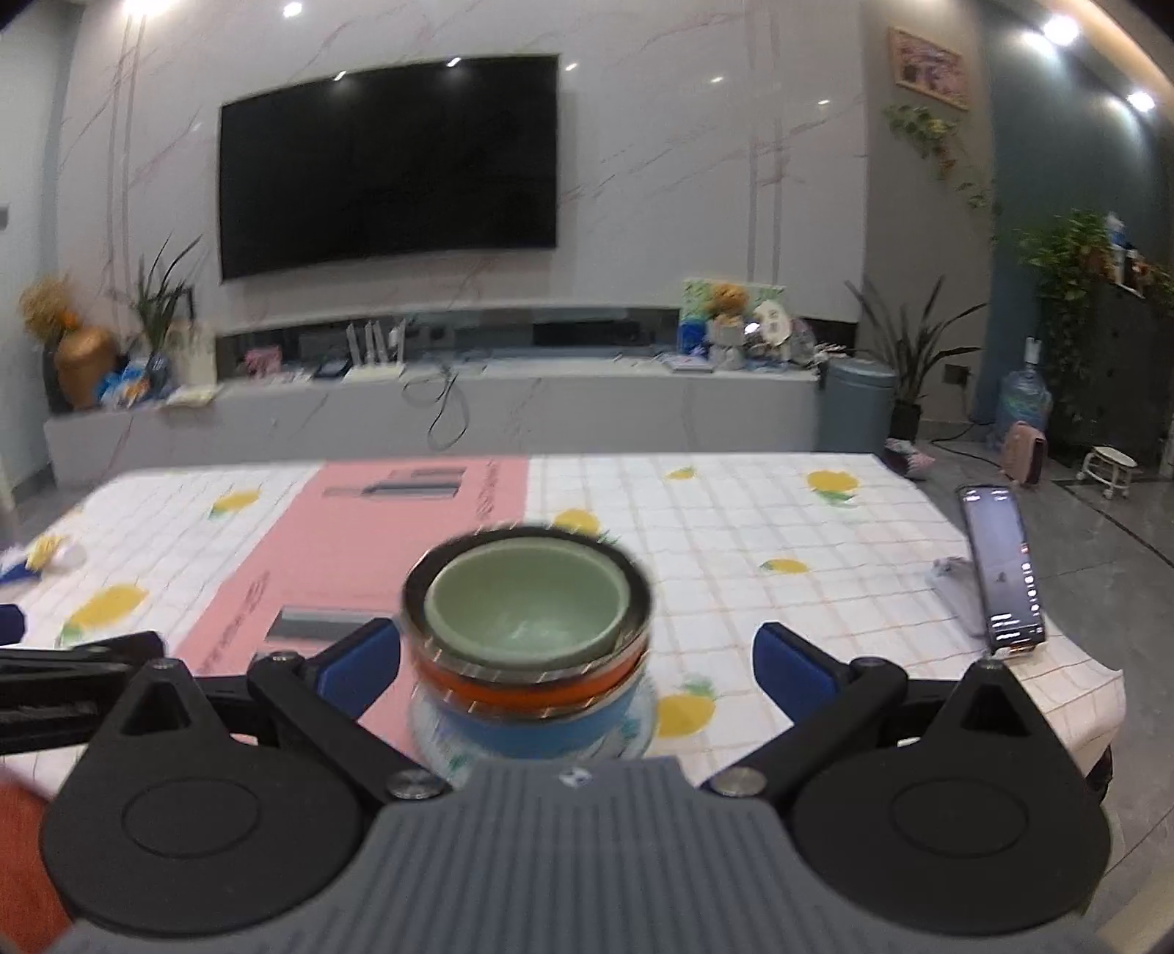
Relative to where the blue bowl at (572, 733) is, is the phone farther from the lens or closer to it?
Farther

Robot gripper fingers open to 70 millimeters: is the green bowl at (523, 601) too wide to fit between them?
Yep

To reach the blue bowl at (572, 733) in this image, which way should the phone go vertically?
Down

i want the phone at (1004, 571) where the patterned plate at (446, 750) is. how far left/right, up/down and forward/back in camera terms? (in mm)
451 millimeters left, then 80 millimeters down, then 86 millimeters back

Vertically in the image, from the patterned plate at (446, 750) to the green bowl at (523, 601): up or down?
Up

As the image shows it, is the green bowl at (523, 601) left or right of the phone?
Left

Across the image, toward the blue bowl at (572, 733), which way does the phone need to go? Left or right?
Left

